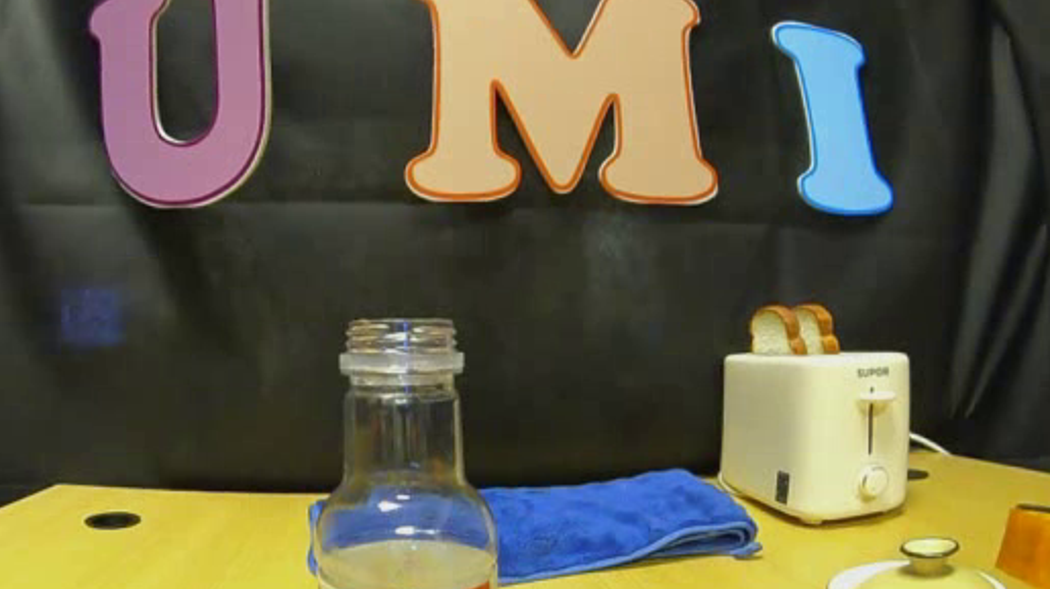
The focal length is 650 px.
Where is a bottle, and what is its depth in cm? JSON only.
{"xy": [402, 545], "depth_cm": 19.3}
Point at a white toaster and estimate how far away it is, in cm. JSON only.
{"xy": [820, 406], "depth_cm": 54.5}
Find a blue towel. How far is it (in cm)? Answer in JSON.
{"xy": [575, 528], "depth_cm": 51.5}
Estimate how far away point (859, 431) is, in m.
0.534
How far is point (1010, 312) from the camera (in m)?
0.768
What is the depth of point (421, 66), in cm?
63.8
